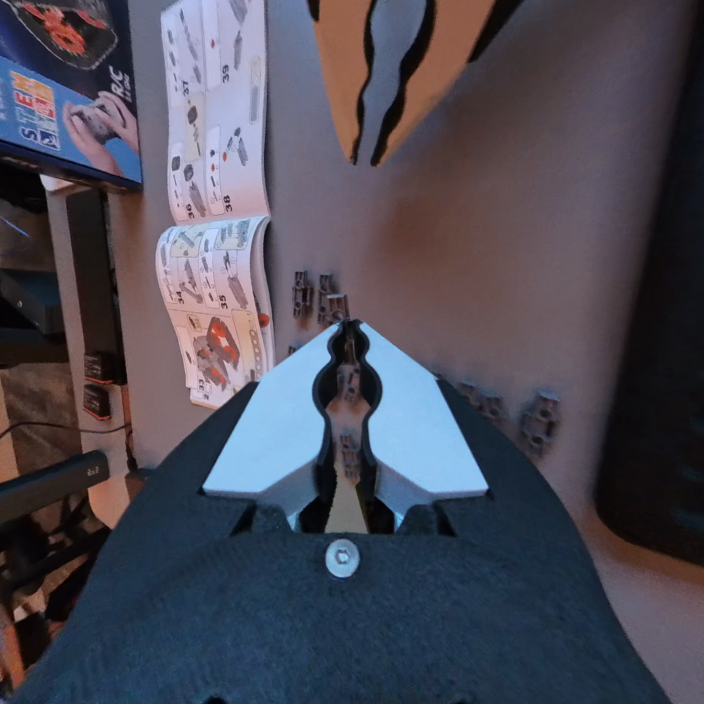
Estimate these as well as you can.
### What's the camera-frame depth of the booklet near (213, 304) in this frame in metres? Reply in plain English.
Roughly 0.266 m from the viewpoint.

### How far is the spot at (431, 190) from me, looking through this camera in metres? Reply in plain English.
Maybe 0.181 m.

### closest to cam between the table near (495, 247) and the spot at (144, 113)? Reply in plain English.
It's the table near (495, 247).

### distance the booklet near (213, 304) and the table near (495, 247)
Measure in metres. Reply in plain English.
Just about 0.229 m.

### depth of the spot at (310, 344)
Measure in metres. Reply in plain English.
0.115 m, roughly.

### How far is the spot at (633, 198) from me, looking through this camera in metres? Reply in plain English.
Looks like 0.139 m.

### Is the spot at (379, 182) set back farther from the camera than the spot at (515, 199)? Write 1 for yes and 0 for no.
1

